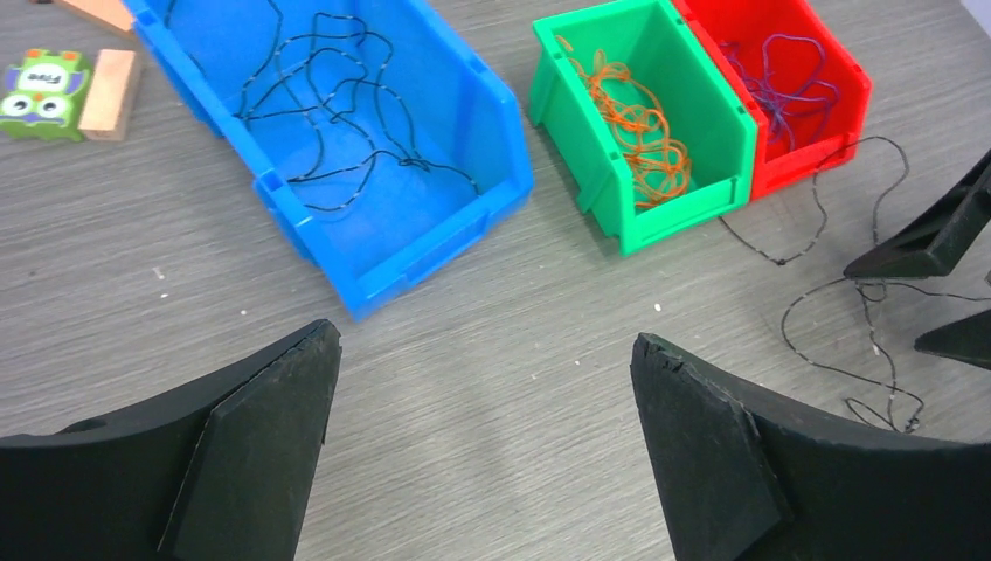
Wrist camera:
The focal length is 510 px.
Question: What's the approach-axis offset to the wooden block seen at <104, 117> from the fingertips?
[1] 122 centimetres
[2] 43 centimetres
[3] 72 centimetres
[4] 25 centimetres
Answer: [4]

Question: sideways offset the blue bin seen at <263, 59> vs gripper
[1] 18 centimetres to the right
[2] 18 centimetres to the left
Answer: [2]

Question: Is the gripper currently to the right of the wooden block seen at <104, 117>, so that it must move left?
[1] Yes
[2] No
Answer: [1]

Question: sideways move needed to align with the green owl block seen at <46, 82>?
[1] 33 centimetres to the right
[2] 33 centimetres to the left
Answer: [2]

Question: Moving forward 72 centimetres along where it's aimed, does the hand stay short of the blue bin seen at <263, 59>?
[1] No
[2] Yes
Answer: [1]

